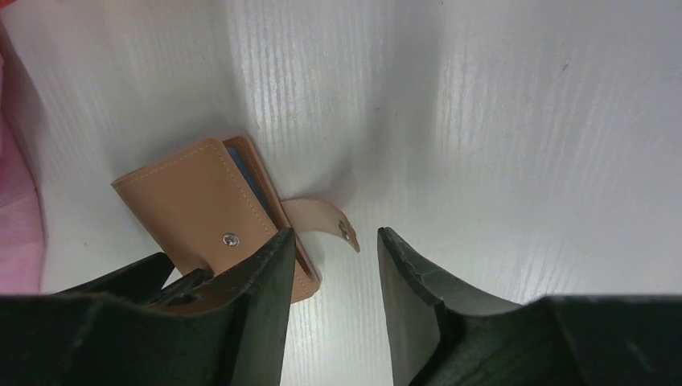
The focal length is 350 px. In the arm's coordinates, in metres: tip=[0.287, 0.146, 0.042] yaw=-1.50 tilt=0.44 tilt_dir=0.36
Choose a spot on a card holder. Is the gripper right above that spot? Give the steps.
Card holder: pixel (199, 197)
Where the gripper would land: (345, 195)
Offset right in the picture ≈ -0.073 m
Offset up in the picture ≈ 0.003 m
Picture right, in the arm's axes = (cos(yaw), sin(yaw)) = (cos(-1.50), sin(-1.50)) = (0.071, -0.997)
Picture up, in the arm's axes = (-sin(yaw), cos(yaw)) = (0.997, 0.071)
Move = offset right × picture right + offset up × picture up = -0.073 × (0.071, -0.997) + 0.003 × (0.997, 0.071) = (-0.002, 0.073) m
New position = tip + move = (0.287, 0.146) + (-0.002, 0.073) = (0.285, 0.219) m
Distance to move = √((-0.002)² + 0.073²) = 0.073 m
Lined up (within 0.02 m)? 0.073 ≥ 0.02, so no
